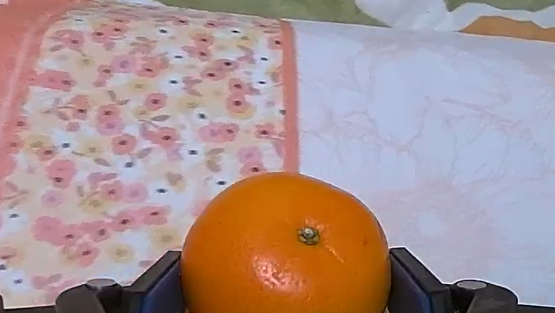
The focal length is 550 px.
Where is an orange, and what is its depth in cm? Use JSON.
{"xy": [286, 267], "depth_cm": 12.4}
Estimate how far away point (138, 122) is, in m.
0.204
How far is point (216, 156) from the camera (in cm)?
20.0
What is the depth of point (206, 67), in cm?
22.3
